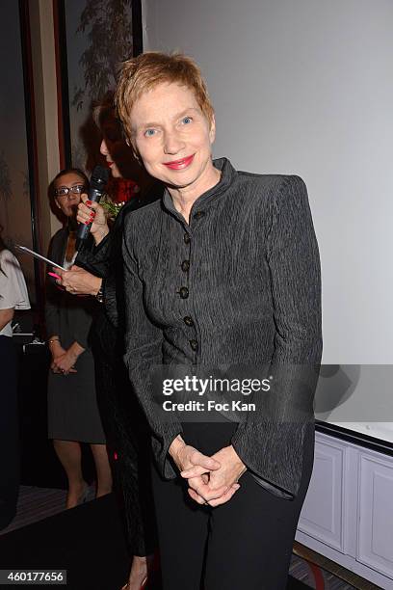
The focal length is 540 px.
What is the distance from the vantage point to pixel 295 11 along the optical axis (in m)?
2.02

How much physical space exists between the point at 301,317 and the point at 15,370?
5.13 feet

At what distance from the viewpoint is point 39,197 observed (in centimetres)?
374

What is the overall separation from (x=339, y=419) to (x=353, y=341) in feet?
1.03

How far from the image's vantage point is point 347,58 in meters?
1.84

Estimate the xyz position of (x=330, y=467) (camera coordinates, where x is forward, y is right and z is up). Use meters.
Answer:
(2.09, 0.52, -0.66)

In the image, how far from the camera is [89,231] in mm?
1961

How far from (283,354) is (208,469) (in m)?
0.27

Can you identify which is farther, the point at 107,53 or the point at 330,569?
the point at 107,53

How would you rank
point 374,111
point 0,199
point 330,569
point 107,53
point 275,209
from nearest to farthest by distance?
point 275,209 < point 374,111 < point 330,569 < point 107,53 < point 0,199

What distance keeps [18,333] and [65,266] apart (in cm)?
123

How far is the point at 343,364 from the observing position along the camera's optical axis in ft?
6.59

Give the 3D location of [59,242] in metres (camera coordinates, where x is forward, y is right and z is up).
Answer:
(2.83, -0.72, 0.27)

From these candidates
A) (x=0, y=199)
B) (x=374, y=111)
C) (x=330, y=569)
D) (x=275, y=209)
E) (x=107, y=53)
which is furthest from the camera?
(x=0, y=199)

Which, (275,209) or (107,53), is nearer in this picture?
(275,209)

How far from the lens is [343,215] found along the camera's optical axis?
6.35 ft

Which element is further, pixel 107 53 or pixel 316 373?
pixel 107 53

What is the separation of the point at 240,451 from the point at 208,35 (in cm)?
211

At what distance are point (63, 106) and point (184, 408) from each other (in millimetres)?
2944

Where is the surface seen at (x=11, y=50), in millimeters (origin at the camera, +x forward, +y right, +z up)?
(3703, -1266, 1667)

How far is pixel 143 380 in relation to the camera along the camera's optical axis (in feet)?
4.10

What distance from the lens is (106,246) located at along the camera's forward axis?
1875mm

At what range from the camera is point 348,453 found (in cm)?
202
